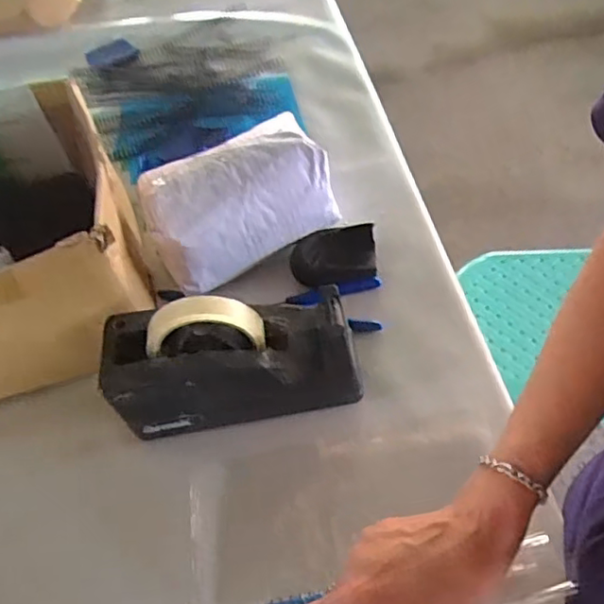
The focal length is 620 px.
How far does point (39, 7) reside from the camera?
3.063 feet

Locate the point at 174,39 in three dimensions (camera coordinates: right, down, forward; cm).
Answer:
(-18.1, -37.5, 91.6)

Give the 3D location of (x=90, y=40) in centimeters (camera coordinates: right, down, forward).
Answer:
(-31.1, -38.6, 95.5)

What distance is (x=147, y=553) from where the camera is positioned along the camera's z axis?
0.482m

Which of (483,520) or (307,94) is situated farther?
(307,94)

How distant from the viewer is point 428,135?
70.32 inches

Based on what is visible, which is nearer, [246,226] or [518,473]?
[518,473]

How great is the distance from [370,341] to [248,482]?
0.556 feet

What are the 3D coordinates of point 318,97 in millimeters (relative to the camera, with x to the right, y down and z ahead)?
(21, -256, 792)

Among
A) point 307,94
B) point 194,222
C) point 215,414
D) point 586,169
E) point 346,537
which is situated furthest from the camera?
point 586,169

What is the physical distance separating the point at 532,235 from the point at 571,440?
1.366m

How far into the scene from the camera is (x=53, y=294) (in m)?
0.488

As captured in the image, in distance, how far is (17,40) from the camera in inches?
37.62

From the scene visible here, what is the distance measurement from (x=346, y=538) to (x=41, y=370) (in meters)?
0.301

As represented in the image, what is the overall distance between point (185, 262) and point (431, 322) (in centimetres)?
23.6

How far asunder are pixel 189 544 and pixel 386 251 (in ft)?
1.067

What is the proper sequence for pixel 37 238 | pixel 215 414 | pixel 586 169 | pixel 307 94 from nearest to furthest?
pixel 215 414 → pixel 37 238 → pixel 307 94 → pixel 586 169

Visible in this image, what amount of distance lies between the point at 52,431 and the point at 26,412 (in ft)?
0.118

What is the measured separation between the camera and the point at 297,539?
18.49 inches

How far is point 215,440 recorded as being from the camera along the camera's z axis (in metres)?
0.530

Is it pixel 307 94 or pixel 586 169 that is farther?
pixel 586 169

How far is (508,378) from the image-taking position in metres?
0.801

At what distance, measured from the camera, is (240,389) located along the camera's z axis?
1.639 feet
